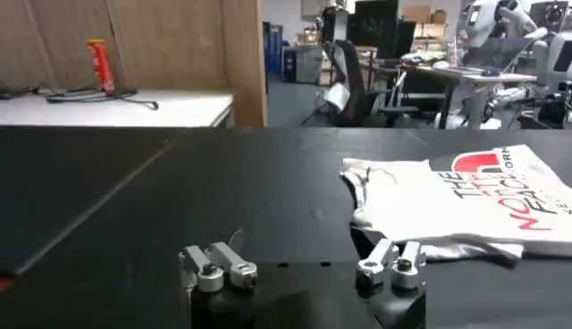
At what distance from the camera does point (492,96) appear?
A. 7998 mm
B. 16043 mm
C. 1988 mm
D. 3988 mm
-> C
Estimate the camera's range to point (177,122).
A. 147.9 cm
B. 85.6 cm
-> B
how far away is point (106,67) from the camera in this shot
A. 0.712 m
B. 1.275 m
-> B
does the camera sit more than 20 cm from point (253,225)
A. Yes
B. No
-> A
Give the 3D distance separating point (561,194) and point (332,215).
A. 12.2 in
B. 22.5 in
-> A
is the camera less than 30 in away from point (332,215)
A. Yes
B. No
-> A
